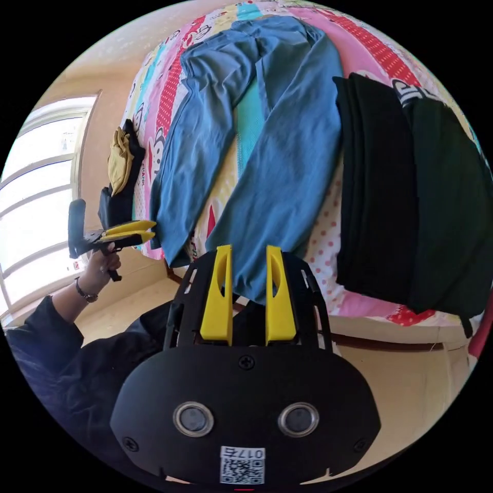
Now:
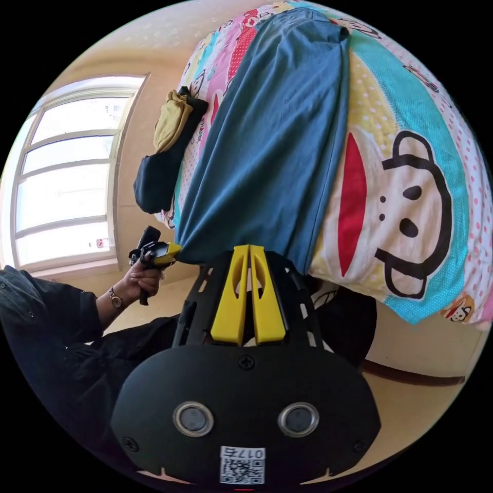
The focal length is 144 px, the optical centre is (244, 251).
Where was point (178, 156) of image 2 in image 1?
[130, 194]
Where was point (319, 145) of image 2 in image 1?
[196, 214]
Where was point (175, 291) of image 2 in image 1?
[147, 296]
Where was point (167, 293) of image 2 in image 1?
[141, 299]
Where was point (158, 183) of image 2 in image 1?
[119, 216]
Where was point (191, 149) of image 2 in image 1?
[138, 189]
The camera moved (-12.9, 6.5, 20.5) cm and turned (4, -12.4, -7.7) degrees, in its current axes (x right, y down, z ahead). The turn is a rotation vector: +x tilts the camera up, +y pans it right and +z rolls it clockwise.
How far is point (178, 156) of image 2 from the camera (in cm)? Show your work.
Same point in image 1: (130, 194)
Lens distortion: too large to triangulate
Depth by eye ≈ 43.5 cm
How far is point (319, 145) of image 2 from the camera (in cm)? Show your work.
Same point in image 1: (196, 214)
Lens distortion: too large to triangulate
Depth by eye ≈ 14.2 cm
